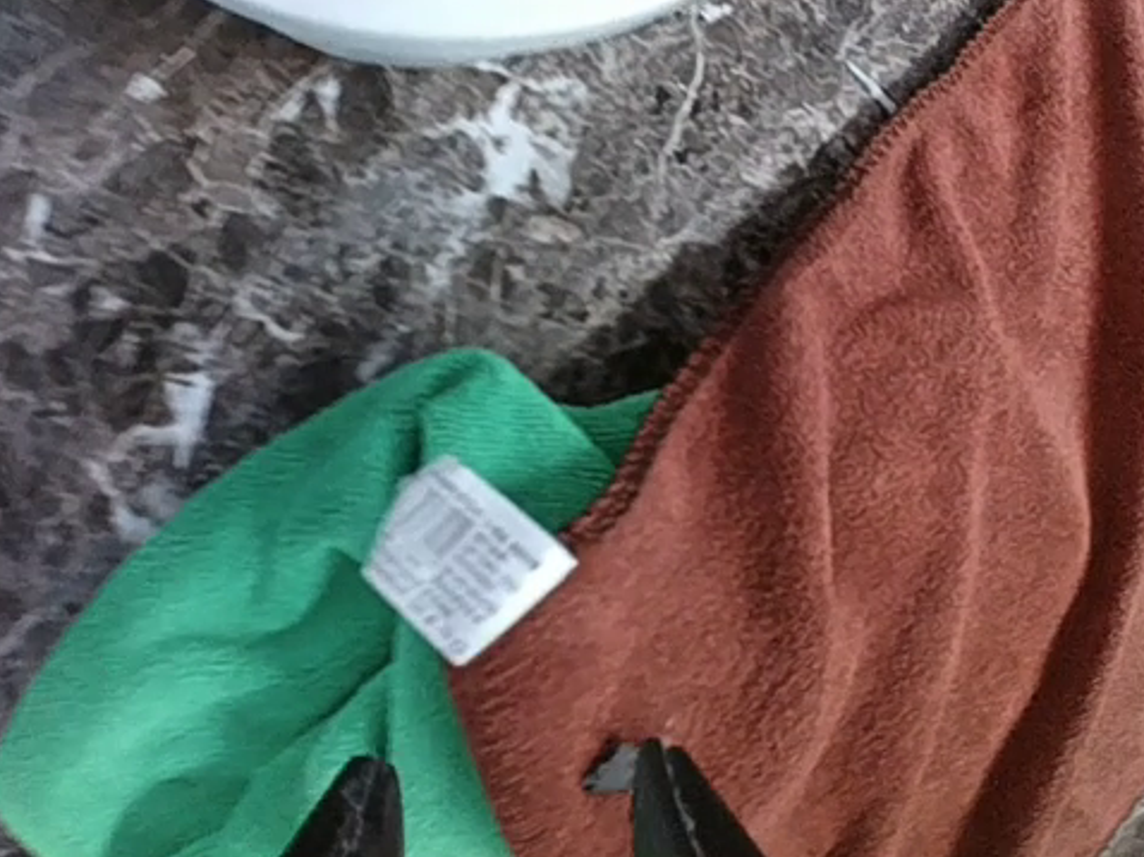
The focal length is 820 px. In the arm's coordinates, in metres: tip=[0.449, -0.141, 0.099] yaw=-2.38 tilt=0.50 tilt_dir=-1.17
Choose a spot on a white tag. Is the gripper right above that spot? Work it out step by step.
White tag: pixel (463, 563)
Going straight down, the gripper lands at: (482, 705)
Gap right in the image ≈ -0.001 m
Gap up in the image ≈ 0.022 m
Image right, in the arm's axes = (cos(yaw), sin(yaw)) = (cos(-2.38), sin(-2.38)) = (-0.724, -0.690)
Image up, in the arm's axes = (-sin(yaw), cos(yaw)) = (0.690, -0.724)
Move = gap right × image right + gap up × image up = -0.001 × (-0.724, -0.690) + 0.022 × (0.690, -0.724) = (0.016, -0.015) m
Goal = tip + move = (0.449, -0.141) + (0.016, -0.015) = (0.465, -0.156) m
Length of the move = √(0.016² + (-0.015)²) = 0.022 m
Lined up (within 0.02 m)? 0.022 ≥ 0.02, so no
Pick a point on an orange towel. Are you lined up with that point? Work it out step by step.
Orange towel: pixel (932, 554)
Going straight down, the gripper lands at: (482, 705)
Gap right in the image ≈ 0.112 m
Gap up in the image ≈ 0.008 m
Image right, in the arm's axes = (cos(yaw), sin(yaw)) = (cos(-2.38), sin(-2.38)) = (-0.724, -0.690)
Image up, in the arm's axes = (-sin(yaw), cos(yaw)) = (0.690, -0.724)
Move = gap right × image right + gap up × image up = 0.112 × (-0.724, -0.690) + 0.008 × (0.690, -0.724) = (-0.076, -0.083) m
Goal = tip + move = (0.449, -0.141) + (-0.076, -0.083) = (0.373, -0.224) m
Length of the move = √((-0.076)² + (-0.083)²) = 0.113 m
Lined up (within 0.02 m)? 0.113 ≥ 0.02, so no
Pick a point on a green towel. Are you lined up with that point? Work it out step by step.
Green towel: pixel (235, 661)
Going straight down, the gripper lands at: (482, 705)
Gap right in the image ≈ -0.044 m
Gap up in the image ≈ -0.005 m, ignoring height (the point only appears above the landing spot because of the viewpoint)
Image right, in the arm's axes = (cos(yaw), sin(yaw)) = (cos(-2.38), sin(-2.38)) = (-0.724, -0.690)
Image up, in the arm's axes = (-sin(yaw), cos(yaw)) = (0.690, -0.724)
Move = gap right × image right + gap up × image up = -0.044 × (-0.724, -0.690) + (-0.005) × (0.690, -0.724) = (0.028, 0.034) m
Goal = tip + move = (0.449, -0.141) + (0.028, 0.034) = (0.477, -0.107) m
Length of the move = √(0.028² + 0.034²) = 0.044 m
Lined up (within 0.02 m)? 0.044 ≥ 0.02, so no
